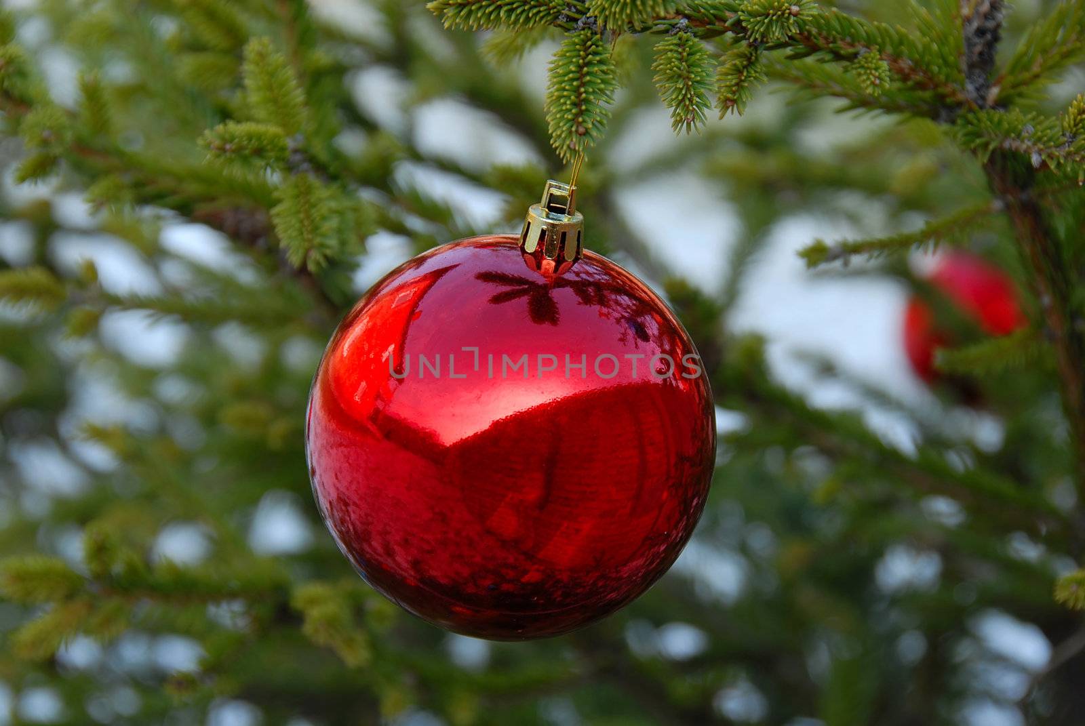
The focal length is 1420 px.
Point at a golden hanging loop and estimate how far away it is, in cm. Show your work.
Pixel: (555, 227)
Edge pixels: (542, 272), (580, 150)
Size in the image = √((580 - 542)² + (272 - 150)²) = 128 px
Physical size ≈ 2.5 cm
Depth = focal length × physical size / size in the image = 1420 × 2.5 / 128 = 27.7 cm
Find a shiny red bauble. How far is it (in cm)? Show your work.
Pixel: (511, 438)
Edge pixels: (309, 399), (710, 478)
Size in the image = √((710 - 309)² + (478 - 399)²) = 409 px
Physical size ≈ 7.7 cm
Depth = focal length × physical size / size in the image = 1420 × 7.7 / 409 = 26.7 cm
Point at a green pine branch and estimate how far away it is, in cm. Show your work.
Pixel: (900, 240)
Edge pixels: (805, 259), (996, 209)
Size in the image = √((996 - 805)² + (259 - 209)²) = 197 px
Physical size ≈ 4.5 cm
Depth = focal length × physical size / size in the image = 1420 × 4.5 / 197 = 32.4 cm
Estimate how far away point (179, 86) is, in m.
0.388
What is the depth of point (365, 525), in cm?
27.6
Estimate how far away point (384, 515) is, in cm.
27.2
